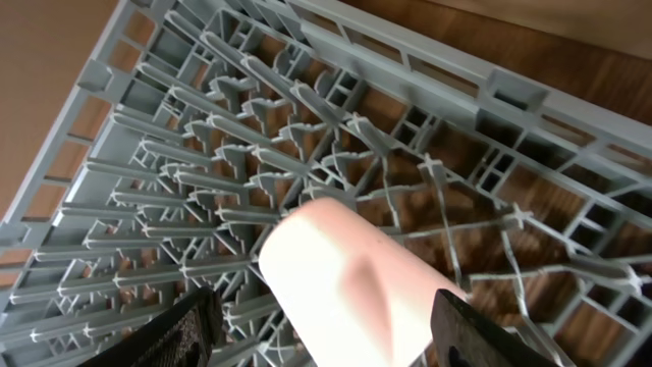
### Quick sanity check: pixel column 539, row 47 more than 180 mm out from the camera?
yes

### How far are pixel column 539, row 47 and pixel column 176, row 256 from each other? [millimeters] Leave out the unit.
384

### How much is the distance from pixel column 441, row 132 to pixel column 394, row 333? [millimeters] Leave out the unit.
187

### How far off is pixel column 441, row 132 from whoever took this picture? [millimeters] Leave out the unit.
273

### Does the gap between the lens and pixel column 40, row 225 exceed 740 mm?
no

